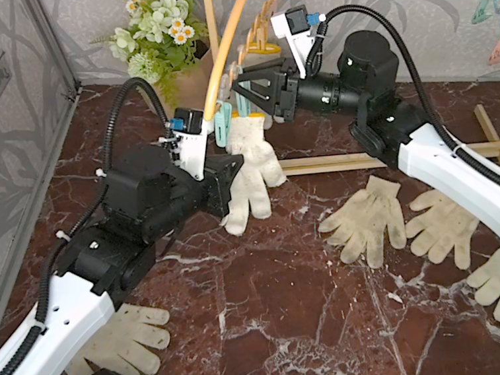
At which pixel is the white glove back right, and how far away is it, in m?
(359, 225), 0.971 m
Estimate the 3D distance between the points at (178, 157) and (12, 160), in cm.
58.9
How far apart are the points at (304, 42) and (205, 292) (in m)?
0.512
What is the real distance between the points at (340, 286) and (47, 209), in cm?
61.4
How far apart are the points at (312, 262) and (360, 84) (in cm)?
44.3
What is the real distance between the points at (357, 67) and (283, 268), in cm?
48.0
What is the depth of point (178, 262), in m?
0.929
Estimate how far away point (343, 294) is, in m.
0.888
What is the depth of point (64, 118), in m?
1.219
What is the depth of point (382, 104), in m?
0.645
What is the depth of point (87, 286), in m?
0.495
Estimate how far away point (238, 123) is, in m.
0.724
